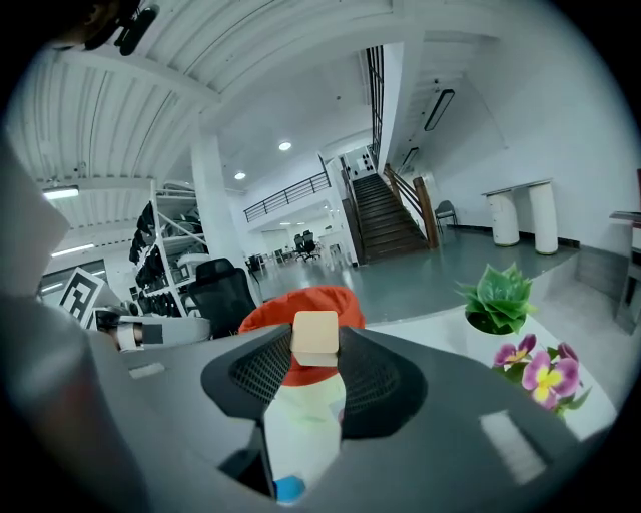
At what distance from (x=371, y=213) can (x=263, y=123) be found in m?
3.779

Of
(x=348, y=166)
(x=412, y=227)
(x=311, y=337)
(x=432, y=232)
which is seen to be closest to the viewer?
(x=311, y=337)

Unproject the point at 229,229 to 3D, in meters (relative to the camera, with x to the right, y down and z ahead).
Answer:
(-0.925, -0.226, 1.444)

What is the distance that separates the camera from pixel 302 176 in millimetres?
5676

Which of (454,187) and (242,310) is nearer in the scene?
(242,310)

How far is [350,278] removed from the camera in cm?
246.0

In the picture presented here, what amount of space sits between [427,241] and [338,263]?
1.957 m

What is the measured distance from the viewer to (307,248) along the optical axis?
5.099 m

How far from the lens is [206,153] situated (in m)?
1.288

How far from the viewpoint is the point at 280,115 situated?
3.153m

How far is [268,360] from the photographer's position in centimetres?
6.9

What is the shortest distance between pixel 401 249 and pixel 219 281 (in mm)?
2859

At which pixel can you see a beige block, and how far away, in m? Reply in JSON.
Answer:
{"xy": [316, 335], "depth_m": 0.096}

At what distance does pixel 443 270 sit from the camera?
1.600m

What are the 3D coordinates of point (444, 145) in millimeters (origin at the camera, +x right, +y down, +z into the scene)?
(2528, -2128, 2137)

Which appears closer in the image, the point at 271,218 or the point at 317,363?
the point at 317,363

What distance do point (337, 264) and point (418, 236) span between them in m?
1.854

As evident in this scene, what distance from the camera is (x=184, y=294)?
4.060 ft
